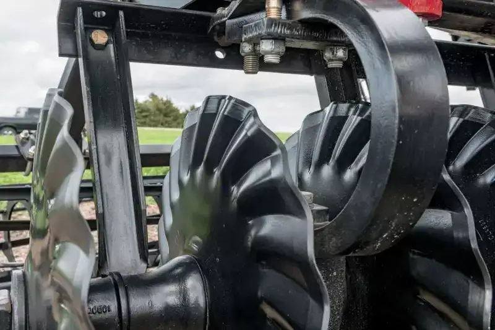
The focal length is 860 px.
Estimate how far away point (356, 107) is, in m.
1.569
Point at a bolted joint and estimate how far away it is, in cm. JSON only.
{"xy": [250, 57], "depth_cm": 146.5}
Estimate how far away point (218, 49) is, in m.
1.744
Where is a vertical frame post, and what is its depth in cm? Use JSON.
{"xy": [112, 148], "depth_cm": 149.5}
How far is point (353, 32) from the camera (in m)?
1.172
